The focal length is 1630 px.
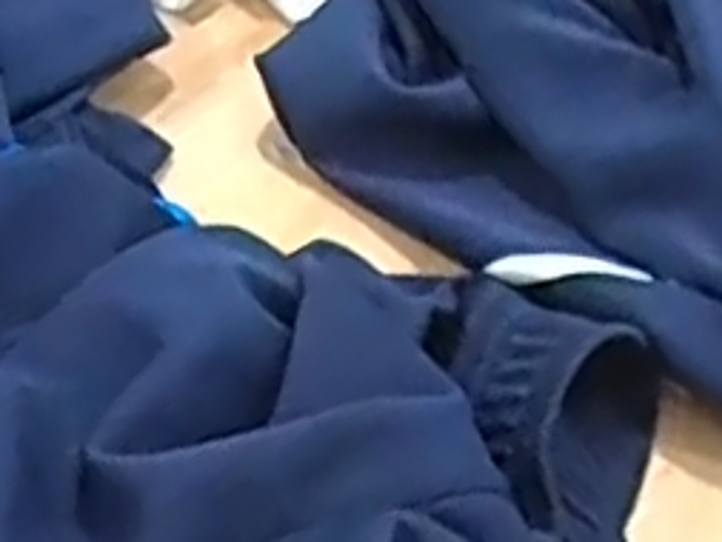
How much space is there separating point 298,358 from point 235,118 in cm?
17.7

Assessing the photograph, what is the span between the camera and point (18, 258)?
0.485 meters

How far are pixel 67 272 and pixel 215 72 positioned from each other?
0.163 metres

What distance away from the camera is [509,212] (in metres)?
0.570

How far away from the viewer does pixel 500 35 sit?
1.953ft

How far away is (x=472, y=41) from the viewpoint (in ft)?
1.958

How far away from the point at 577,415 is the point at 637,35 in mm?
169

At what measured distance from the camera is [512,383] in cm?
48.3

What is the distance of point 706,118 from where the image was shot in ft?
1.802

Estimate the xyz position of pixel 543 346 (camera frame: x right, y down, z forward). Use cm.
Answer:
(5.4, 2.3, 49.2)

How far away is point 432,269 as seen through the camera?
0.574 meters

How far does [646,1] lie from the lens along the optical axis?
610mm

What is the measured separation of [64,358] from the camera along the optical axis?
1.443ft

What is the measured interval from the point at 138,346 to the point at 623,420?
0.547 ft

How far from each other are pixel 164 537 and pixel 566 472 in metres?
0.139

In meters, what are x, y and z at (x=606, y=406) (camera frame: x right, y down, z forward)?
(0.076, 0.042, 0.519)

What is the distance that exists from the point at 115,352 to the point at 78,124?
139 mm

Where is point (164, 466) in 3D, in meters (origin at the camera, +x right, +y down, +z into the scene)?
(-0.049, 0.049, 0.403)
